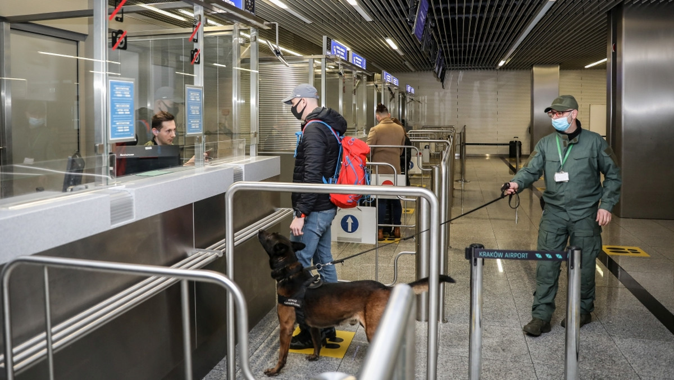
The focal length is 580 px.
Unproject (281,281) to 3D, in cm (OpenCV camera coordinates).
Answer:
(-32, 52, 333)

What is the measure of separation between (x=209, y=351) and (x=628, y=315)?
3213 millimetres

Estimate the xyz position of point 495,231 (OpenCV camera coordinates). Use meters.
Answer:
(2.15, 0.57, 7.88)

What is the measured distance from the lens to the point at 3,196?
234 cm

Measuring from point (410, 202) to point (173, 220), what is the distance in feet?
25.9

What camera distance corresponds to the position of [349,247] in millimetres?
6898

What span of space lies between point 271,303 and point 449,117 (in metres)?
19.7

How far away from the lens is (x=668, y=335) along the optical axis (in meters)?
4.14

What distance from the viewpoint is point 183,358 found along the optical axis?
10.5 feet

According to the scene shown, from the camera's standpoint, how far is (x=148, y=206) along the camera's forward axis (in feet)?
9.56

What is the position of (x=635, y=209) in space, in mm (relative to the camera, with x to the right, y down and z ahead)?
(4542, 295, 8836)

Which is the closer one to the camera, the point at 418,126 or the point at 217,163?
the point at 217,163

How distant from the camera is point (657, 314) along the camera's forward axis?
454cm

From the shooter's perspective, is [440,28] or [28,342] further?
[440,28]

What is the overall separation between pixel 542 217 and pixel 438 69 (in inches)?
486

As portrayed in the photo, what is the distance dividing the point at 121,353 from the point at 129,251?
468mm

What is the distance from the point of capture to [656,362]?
12.0 ft

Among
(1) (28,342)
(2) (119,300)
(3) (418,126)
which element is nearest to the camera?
(1) (28,342)

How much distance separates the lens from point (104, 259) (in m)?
2.57

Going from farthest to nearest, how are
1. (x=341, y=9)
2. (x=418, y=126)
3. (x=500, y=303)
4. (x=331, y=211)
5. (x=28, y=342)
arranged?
1. (x=418, y=126)
2. (x=341, y=9)
3. (x=500, y=303)
4. (x=331, y=211)
5. (x=28, y=342)

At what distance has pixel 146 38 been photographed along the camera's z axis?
389cm

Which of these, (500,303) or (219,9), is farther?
(500,303)

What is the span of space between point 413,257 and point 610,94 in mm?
4911
